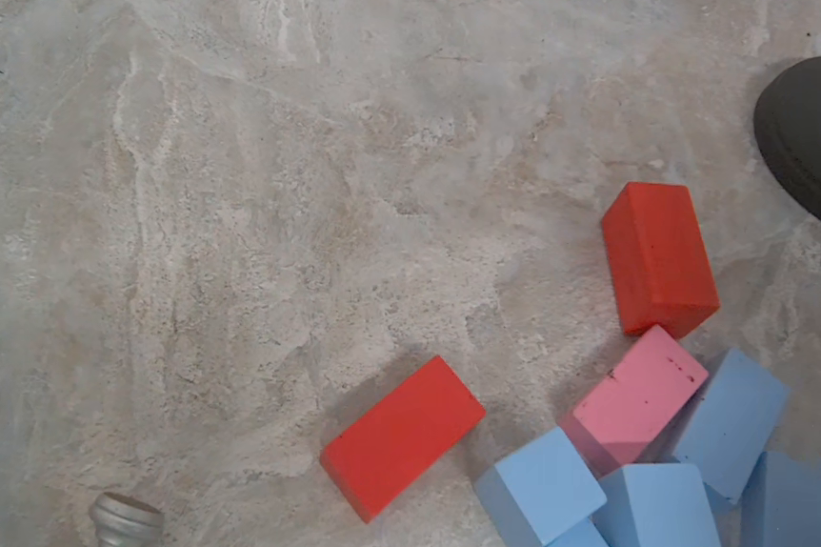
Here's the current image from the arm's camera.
Q: If the red block at (425, 416) tows the pink brick at (629, 409) behind it, which way is the pair heading in the image, right or left?
A: left
Q: A curtain drawn across the picture starting from the right side would cover which first, the red block at (425, 416) or the pink brick at (629, 409)?
A: the pink brick
